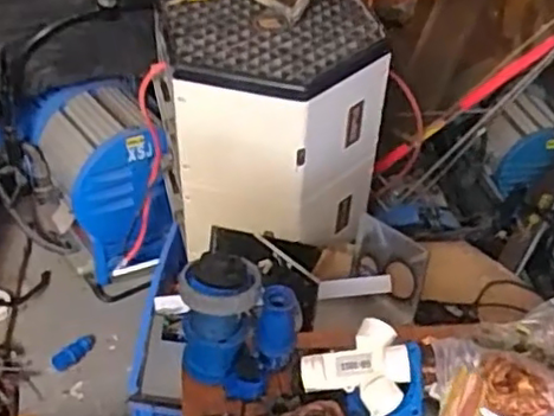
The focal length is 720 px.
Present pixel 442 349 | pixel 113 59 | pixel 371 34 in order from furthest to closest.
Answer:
pixel 113 59 → pixel 371 34 → pixel 442 349

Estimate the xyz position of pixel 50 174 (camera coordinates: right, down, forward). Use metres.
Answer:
(-0.633, -0.094, 1.999)

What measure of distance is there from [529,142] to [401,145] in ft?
1.759

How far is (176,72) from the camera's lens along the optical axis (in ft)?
4.662

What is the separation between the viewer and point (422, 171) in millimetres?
2078

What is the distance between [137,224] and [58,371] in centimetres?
45.2

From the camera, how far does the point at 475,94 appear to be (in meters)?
1.883

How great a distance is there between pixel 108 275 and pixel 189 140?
27.32 inches

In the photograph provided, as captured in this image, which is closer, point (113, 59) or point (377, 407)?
point (377, 407)

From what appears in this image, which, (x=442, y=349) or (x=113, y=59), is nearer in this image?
(x=442, y=349)

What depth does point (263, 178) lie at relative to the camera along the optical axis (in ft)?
5.107

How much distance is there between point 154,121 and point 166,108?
18.11 inches

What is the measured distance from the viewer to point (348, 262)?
171.0 cm

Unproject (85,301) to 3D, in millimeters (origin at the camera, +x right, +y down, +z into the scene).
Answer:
(-565, 273, 2125)

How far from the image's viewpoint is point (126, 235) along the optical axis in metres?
1.990

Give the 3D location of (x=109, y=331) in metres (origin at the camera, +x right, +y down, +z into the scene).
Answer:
(-0.482, 0.351, 2.070)

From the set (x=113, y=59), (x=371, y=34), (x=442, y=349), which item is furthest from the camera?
(x=113, y=59)

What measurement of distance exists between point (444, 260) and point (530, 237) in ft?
1.127

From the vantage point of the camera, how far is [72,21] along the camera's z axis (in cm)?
170.1

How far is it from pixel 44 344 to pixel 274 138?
0.988 m

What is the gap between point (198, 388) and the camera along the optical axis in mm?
1041

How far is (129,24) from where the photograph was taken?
1785 mm

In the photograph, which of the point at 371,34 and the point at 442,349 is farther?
the point at 371,34
